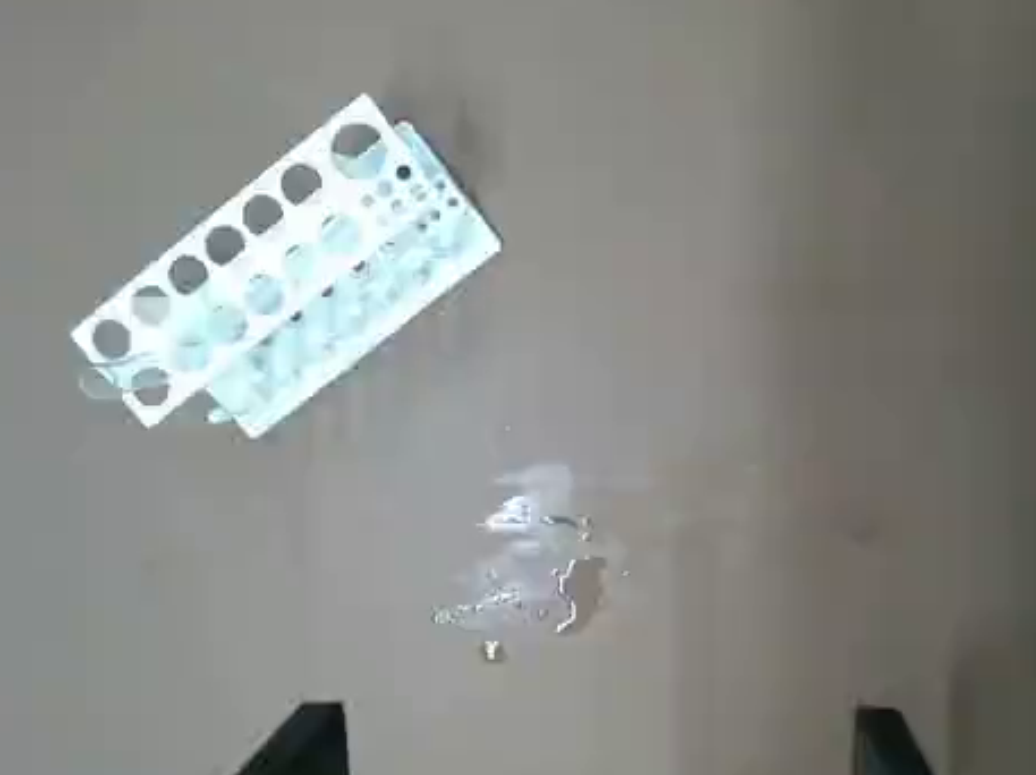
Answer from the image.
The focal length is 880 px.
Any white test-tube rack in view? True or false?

true

